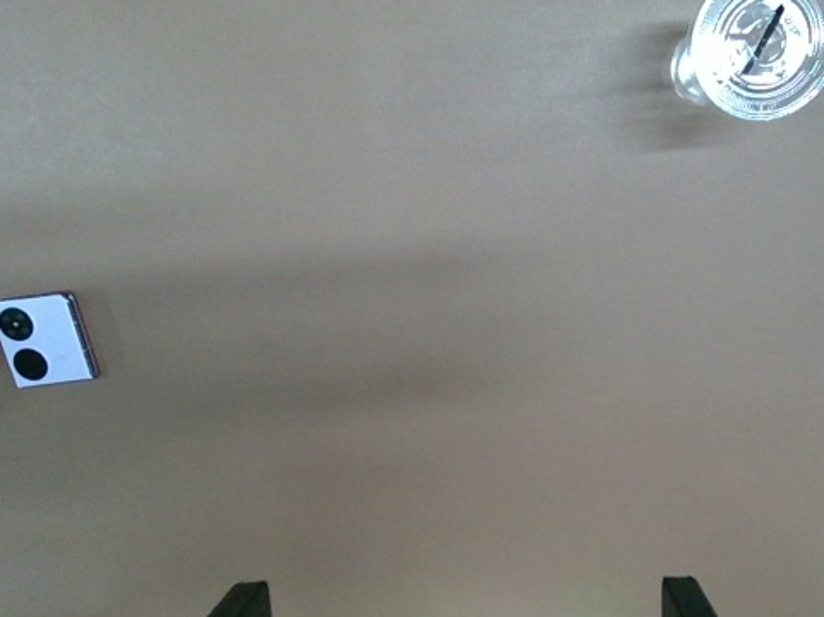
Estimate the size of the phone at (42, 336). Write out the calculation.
Real size ~ 8.2 cm
Opposite edges: (30, 297), (57, 382)
Size in the image = sqrt((57 - 30)**2 + (382 - 297)**2) = 89 px
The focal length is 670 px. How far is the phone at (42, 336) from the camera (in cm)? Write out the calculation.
Depth = focal length * real size / size in the image = 670 * 8.2 / 89 = 61.7 cm
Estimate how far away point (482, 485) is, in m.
0.671
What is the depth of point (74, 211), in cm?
59.5
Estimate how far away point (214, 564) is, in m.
0.700
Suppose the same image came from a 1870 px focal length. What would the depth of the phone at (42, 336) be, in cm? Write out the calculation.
Depth = focal length * real size / size in the image = 1870 * 8.2 / 89 = 172.3 cm
